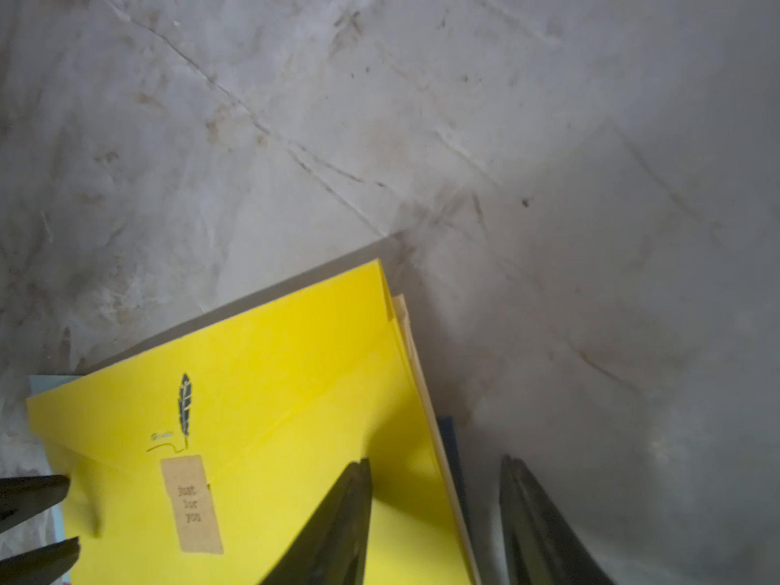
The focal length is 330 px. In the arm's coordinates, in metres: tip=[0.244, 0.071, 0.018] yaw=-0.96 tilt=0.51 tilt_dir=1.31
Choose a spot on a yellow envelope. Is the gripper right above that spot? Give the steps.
Yellow envelope: at (307, 395)
Where the gripper would land: (438, 476)
Gap right in the picture ≈ -0.041 m
Gap up in the picture ≈ 0.019 m
Picture right, in the arm's axes = (cos(yaw), sin(yaw)) = (cos(-0.96), sin(-0.96)) = (0.574, -0.819)
Picture up, in the arm's axes = (-sin(yaw), cos(yaw)) = (0.819, 0.574)
Move = gap right × picture right + gap up × picture up = -0.041 × (0.574, -0.819) + 0.019 × (0.819, 0.574) = (-0.008, 0.044) m
New position = tip + move = (0.244, 0.071) + (-0.008, 0.044) = (0.236, 0.115) m
Length of the move = √((-0.008)² + 0.044²) = 0.045 m
Lined up (within 0.02 m)? 0.045 ≥ 0.02, so no
